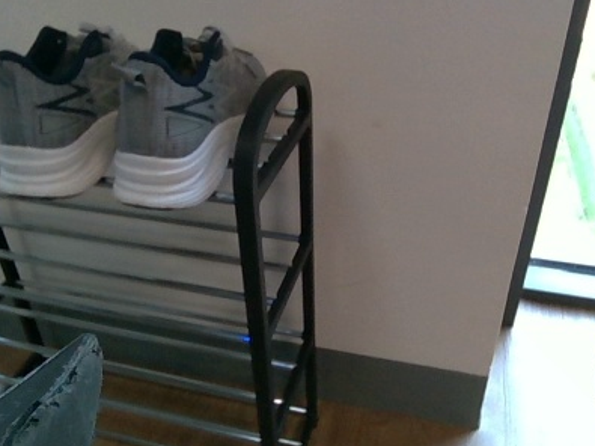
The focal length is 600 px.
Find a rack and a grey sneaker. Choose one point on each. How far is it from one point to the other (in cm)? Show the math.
Rack: at (189, 409), depth ~ 94.7 cm
Grey sneaker: at (189, 89), depth ~ 45.2 cm
Offset across the image ~ 40.7 cm
Depth offset = 94.7 - 45.2 = 49.5 cm
Distance = sqrt(offset across the image**2 + depth offset**2) = sqrt(40.7**2 + 49.5**2) = 64.1 cm
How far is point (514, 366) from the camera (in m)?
1.002
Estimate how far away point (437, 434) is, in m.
0.903
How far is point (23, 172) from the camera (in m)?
0.488
